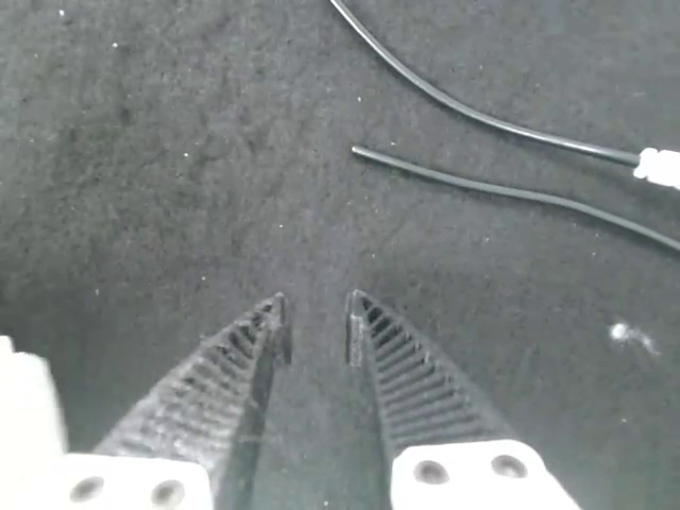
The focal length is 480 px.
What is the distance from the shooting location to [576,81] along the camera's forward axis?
0.148 metres

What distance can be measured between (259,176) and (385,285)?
0.054 metres

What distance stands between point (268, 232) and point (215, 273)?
2.2cm

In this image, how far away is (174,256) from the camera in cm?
15.9

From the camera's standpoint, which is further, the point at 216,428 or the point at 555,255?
the point at 555,255

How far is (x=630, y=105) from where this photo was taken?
146 millimetres

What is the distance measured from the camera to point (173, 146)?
0.161 m

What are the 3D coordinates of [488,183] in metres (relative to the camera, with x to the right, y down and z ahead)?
(0.047, -0.020, 0.149)

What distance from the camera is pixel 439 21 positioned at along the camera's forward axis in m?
0.153

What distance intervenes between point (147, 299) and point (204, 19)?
0.095m

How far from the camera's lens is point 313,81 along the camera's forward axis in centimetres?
15.7

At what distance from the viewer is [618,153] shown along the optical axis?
0.143 metres

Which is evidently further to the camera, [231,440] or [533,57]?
[533,57]

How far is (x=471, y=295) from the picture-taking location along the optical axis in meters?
0.148

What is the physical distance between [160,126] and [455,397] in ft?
0.417

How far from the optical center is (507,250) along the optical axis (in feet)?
0.483

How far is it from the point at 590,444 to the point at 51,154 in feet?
0.638

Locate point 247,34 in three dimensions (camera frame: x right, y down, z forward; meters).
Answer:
(-0.029, -0.071, 0.160)

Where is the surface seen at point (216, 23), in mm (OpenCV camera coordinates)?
(-39, -75, 161)

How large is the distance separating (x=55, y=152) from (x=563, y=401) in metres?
0.181

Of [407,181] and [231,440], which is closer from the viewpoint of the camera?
[231,440]
